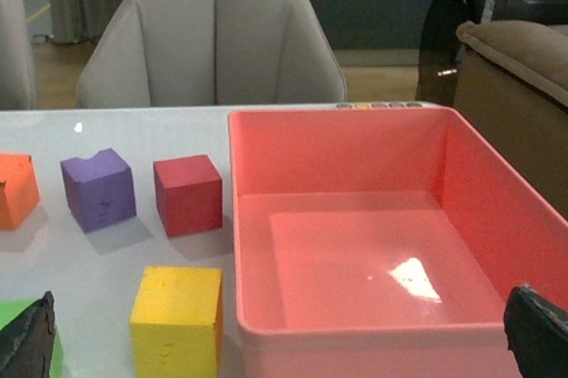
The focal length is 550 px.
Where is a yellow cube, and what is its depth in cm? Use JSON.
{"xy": [178, 306], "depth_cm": 38.7}
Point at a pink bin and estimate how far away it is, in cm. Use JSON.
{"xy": [387, 231], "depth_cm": 56.5}
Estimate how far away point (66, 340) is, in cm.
44.8
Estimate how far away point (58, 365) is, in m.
0.411
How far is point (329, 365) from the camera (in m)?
0.324
